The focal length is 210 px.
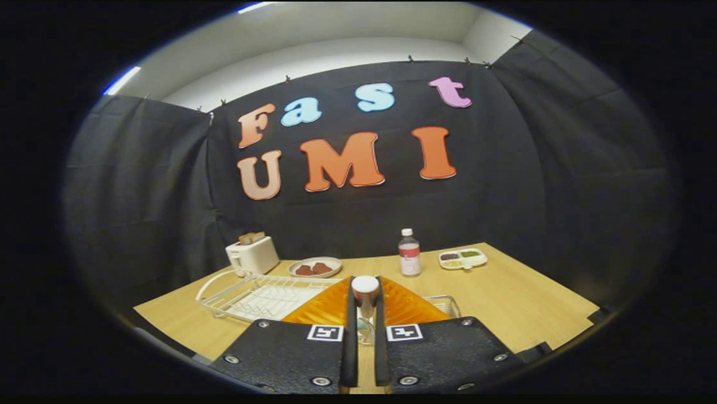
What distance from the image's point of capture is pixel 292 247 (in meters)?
0.960

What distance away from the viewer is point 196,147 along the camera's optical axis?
0.951 meters

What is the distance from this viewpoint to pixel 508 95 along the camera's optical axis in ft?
2.148

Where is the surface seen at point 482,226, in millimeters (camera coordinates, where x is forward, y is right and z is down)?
(814, 552, 123)

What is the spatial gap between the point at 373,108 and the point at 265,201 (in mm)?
713

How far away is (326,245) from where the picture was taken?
36.52 inches

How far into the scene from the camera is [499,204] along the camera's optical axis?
2.565 ft

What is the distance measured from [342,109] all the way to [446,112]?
0.463 m

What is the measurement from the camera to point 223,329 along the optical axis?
1.098 feet

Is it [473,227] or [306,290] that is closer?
[306,290]

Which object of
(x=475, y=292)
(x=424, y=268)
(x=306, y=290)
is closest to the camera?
(x=475, y=292)

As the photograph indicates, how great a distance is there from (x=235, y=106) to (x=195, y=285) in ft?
3.611

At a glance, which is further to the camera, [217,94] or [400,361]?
[217,94]

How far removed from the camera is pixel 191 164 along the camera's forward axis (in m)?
0.925

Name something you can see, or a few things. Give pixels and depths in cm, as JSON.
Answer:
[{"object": "table", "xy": [520, 301], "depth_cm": 32.8}]

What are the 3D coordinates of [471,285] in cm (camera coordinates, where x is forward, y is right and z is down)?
(47.8, 31.4, 26.4)

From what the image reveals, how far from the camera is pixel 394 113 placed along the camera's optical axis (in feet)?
2.710

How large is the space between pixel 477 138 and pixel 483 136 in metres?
0.032
